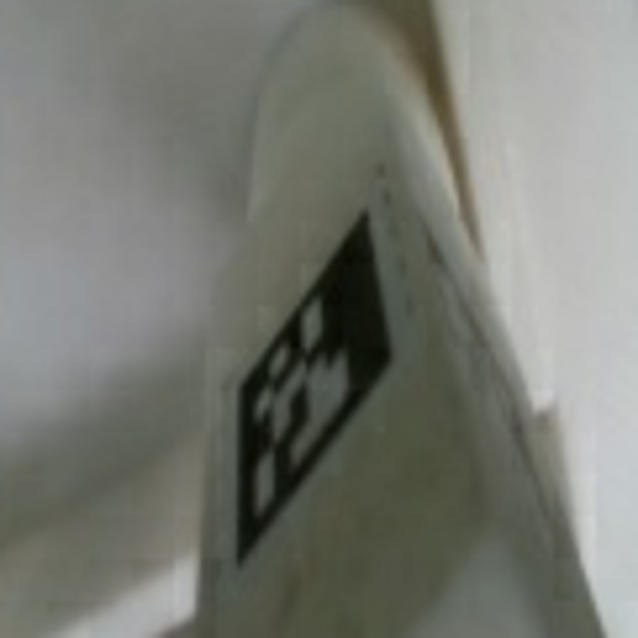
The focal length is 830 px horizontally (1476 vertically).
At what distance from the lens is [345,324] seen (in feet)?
0.29

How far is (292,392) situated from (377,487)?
2.1 centimetres

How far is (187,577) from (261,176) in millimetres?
43

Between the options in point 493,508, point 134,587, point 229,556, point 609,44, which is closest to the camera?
point 493,508

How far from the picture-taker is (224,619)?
0.08 metres

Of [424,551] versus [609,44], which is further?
[609,44]

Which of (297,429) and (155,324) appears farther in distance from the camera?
(155,324)

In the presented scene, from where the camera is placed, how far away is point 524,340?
131 millimetres

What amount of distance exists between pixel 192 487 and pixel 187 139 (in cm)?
3.7

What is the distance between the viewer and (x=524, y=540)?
0.07 metres

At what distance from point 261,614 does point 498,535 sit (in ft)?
0.08

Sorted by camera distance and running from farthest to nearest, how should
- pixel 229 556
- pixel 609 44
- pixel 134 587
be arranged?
pixel 134 587, pixel 609 44, pixel 229 556

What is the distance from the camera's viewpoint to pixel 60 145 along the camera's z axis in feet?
0.49

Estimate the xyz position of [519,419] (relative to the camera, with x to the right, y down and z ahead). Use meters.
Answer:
(0.023, 0.006, 0.095)

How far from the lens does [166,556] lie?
0.15 metres

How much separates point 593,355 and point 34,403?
4.07 inches

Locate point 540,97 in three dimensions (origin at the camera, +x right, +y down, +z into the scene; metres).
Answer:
(0.032, -0.018, 0.121)

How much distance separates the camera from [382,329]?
0.273ft

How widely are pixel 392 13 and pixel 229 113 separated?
3.1 centimetres

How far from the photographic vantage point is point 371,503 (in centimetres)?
7.2

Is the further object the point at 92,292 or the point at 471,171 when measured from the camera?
the point at 92,292

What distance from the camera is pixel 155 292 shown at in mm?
157

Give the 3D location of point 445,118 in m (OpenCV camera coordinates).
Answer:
(0.020, -0.018, 0.130)
